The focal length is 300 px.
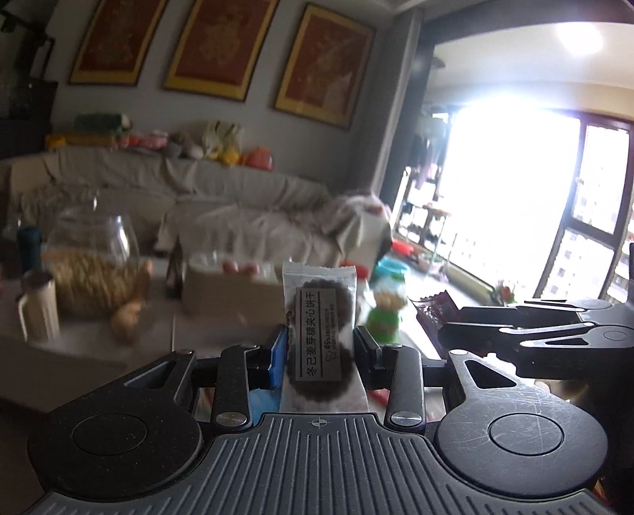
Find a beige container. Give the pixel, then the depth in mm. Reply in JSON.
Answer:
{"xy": [230, 293], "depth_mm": 500}

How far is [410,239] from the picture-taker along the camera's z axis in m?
4.11

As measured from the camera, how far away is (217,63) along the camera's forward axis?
1843 millimetres

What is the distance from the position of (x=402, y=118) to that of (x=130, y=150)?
210.3 centimetres

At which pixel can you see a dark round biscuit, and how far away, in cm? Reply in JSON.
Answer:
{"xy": [319, 313], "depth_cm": 14.7}

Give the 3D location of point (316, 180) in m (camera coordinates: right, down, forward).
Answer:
(-0.014, -0.690, 2.454)

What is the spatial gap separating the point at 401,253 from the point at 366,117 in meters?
2.12

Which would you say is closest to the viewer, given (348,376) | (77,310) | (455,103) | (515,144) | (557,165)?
(348,376)

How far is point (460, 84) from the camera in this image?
10.050ft

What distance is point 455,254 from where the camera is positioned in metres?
3.38

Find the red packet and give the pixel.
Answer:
(434,307)

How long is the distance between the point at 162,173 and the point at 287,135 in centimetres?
103.4

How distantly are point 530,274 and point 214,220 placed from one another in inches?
113.69

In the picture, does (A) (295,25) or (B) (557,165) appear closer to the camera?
(A) (295,25)

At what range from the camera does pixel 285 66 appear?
2032 mm

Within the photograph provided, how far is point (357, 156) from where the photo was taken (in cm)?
237.7

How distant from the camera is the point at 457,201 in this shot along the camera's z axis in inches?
130.49

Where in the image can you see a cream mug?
[38, 313]

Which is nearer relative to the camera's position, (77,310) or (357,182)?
(77,310)

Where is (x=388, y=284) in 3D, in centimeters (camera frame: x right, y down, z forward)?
(15.1, 4.7, 62.5)

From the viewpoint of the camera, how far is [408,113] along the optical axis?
2.13 metres
